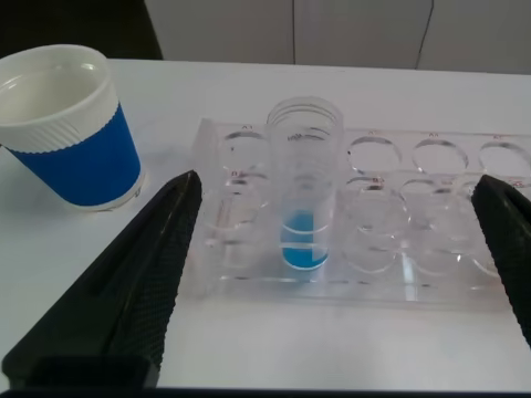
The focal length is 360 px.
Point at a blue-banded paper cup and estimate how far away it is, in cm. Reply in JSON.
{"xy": [55, 122], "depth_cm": 18.9}
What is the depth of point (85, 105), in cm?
19.5
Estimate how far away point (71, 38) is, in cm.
177.9
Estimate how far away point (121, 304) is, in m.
0.071
